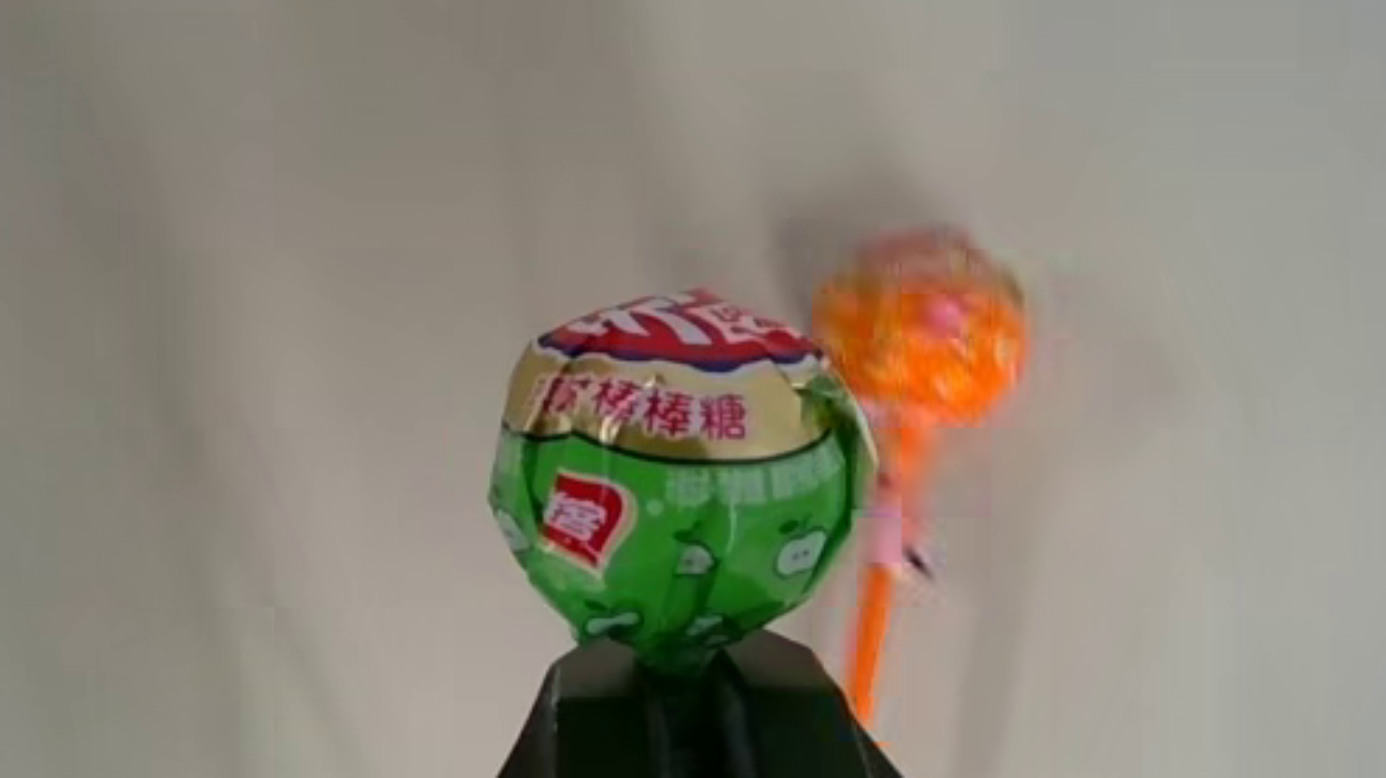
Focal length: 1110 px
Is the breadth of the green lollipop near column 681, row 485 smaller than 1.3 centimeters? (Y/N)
N
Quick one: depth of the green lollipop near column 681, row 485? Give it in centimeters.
Roughly 8 centimeters from the viewpoint.
